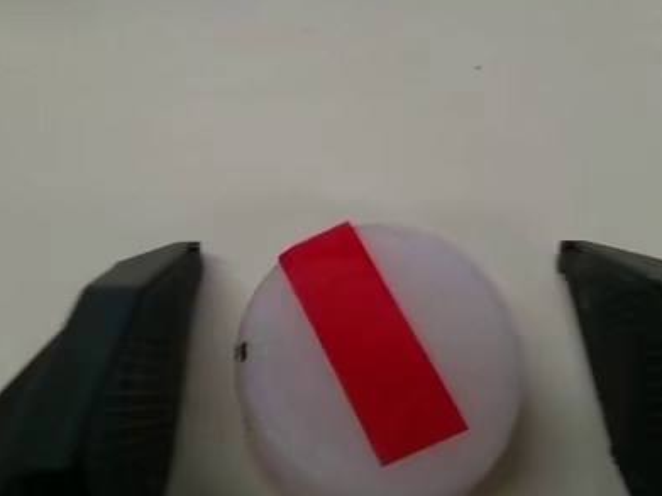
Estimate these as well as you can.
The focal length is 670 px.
Where in the image can you see a red-and-white cap?
column 380, row 378
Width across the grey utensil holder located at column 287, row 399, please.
Grey utensil holder not visible
